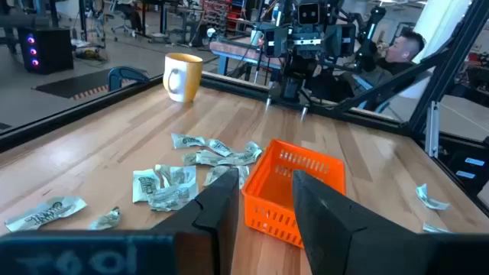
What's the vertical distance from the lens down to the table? About 22.4 centimetres
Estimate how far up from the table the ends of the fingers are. About 16.0 centimetres
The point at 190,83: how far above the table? About 4.9 centimetres
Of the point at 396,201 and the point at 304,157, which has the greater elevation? The point at 304,157
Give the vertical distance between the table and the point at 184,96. About 1.6 centimetres
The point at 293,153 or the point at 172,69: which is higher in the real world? The point at 172,69
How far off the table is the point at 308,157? About 4.6 centimetres
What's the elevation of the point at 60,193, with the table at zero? About 0.0 centimetres
